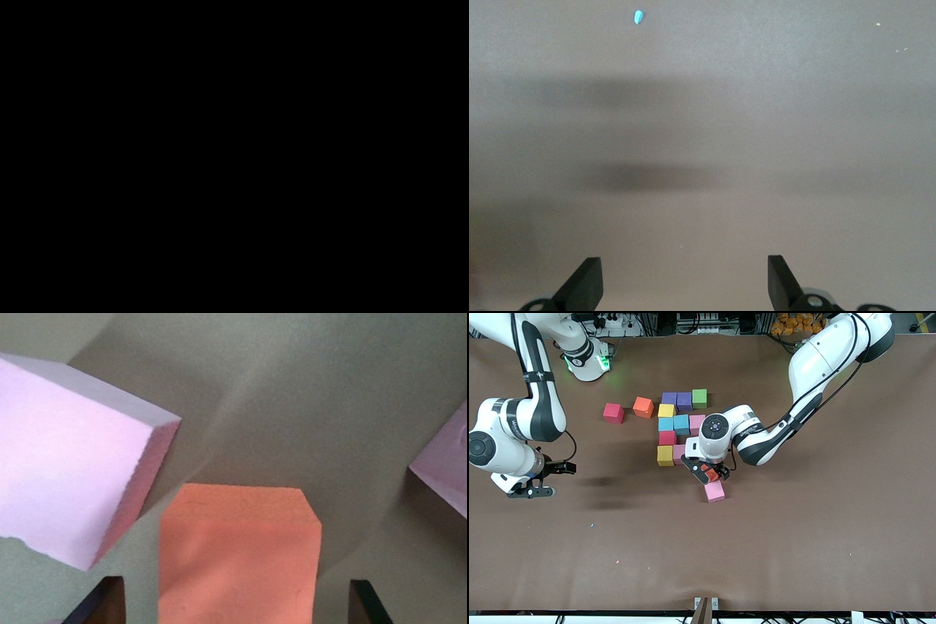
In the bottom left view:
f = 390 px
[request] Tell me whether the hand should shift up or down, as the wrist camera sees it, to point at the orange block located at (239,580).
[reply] up
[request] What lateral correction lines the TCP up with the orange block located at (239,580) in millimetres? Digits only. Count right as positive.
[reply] 2
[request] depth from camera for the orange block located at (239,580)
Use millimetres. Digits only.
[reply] 144
